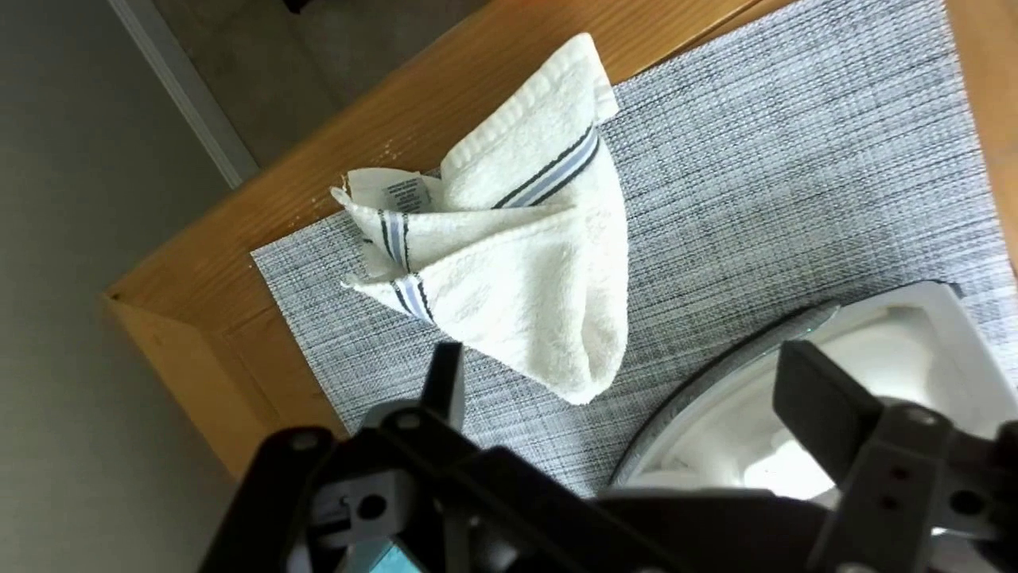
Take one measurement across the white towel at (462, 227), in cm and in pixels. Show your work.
Physical size: about 15.6 cm
Edges: (363, 234), (624, 216)
Apparent size = sqrt((624 - 363)^2 + (234 - 216)^2) = 262 px
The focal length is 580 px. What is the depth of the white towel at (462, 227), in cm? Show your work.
Distance = focal length * physical size / apparent size = 580 * 15.6 / 262 = 34.5 cm
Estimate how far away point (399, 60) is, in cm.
103.7
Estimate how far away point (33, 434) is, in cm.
61.2
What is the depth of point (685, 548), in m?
0.084
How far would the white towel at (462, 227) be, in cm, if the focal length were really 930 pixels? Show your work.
Distance = focal length * physical size / apparent size = 930 * 15.6 / 262 = 55.4 cm
